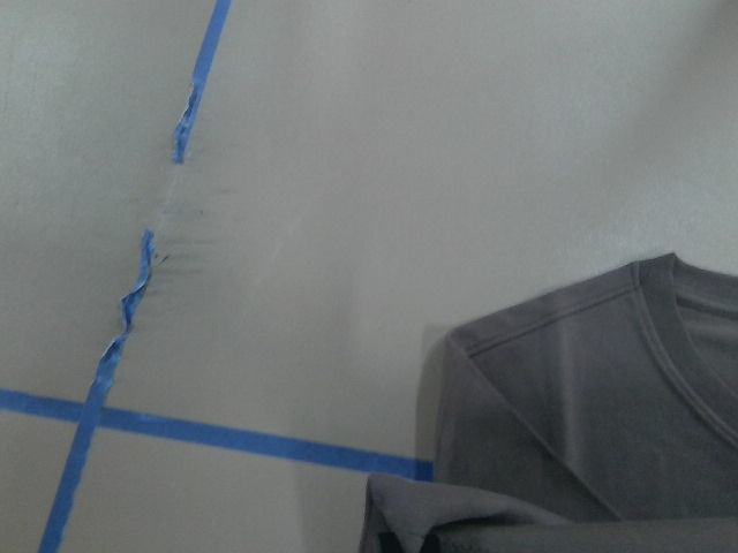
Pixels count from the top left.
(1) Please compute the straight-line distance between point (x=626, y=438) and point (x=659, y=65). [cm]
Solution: 23.6 cm
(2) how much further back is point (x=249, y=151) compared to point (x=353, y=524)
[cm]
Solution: 6.5 cm
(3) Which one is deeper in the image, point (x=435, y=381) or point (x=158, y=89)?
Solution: point (x=158, y=89)
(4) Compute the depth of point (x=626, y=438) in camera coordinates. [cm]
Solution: 26.4 cm
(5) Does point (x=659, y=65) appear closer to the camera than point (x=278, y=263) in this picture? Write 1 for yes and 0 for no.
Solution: 0
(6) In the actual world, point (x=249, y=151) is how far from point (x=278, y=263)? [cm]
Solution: 7.4 cm
